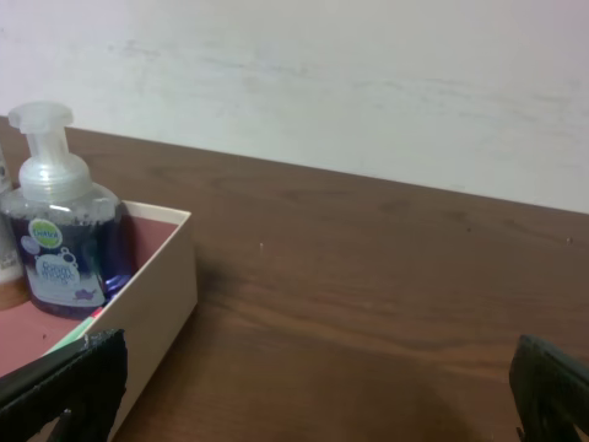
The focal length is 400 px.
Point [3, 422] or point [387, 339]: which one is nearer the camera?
Point [3, 422].
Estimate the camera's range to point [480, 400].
284 mm.
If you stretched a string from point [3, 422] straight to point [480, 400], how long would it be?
303 mm.
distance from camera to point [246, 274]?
395 mm.
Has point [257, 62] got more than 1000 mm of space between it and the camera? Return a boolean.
False
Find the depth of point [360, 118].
569 mm.
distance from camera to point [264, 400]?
277 mm.
